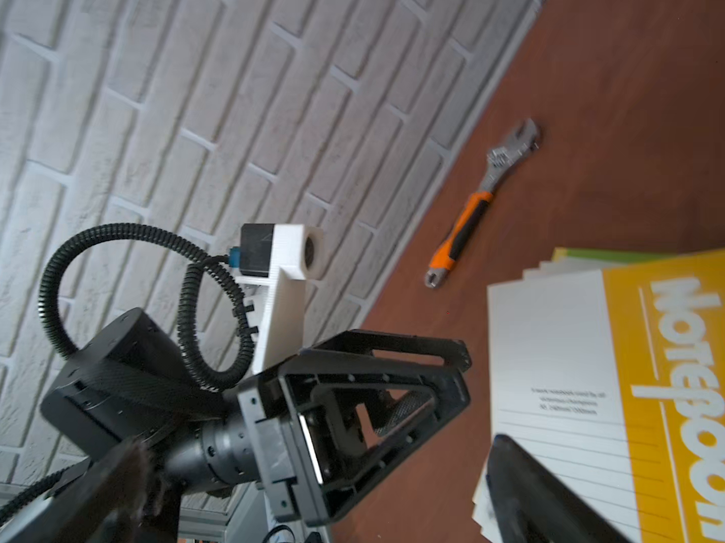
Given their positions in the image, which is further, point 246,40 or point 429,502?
point 246,40

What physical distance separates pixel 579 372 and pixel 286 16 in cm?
46.5

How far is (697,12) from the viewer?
0.309 meters

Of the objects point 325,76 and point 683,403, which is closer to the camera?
point 683,403

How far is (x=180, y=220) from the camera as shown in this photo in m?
0.442

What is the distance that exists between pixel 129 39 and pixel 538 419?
53.1 cm

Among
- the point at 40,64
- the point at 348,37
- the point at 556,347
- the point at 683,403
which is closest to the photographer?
the point at 683,403

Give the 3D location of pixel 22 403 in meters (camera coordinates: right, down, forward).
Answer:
(-0.498, 0.182, 0.443)

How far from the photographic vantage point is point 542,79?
1.363ft

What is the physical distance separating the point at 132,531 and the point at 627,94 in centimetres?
43.4

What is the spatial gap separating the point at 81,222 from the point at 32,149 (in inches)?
3.62

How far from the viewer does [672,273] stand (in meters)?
0.239

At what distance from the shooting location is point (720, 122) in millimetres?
270

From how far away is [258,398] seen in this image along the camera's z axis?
0.149m

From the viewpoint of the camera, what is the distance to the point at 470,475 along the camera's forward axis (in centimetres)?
31.5

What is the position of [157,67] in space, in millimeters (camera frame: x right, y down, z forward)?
(-245, -228, 374)

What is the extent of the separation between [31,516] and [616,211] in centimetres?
43.3

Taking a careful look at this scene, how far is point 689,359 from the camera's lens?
0.716ft

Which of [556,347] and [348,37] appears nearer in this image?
[556,347]

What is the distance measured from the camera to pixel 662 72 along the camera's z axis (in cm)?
31.4

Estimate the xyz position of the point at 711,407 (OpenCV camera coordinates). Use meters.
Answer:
(0.179, 0.066, 0.206)

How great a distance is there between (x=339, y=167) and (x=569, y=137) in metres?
0.279

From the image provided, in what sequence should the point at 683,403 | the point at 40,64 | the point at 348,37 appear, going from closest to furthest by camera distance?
the point at 683,403 < the point at 40,64 < the point at 348,37
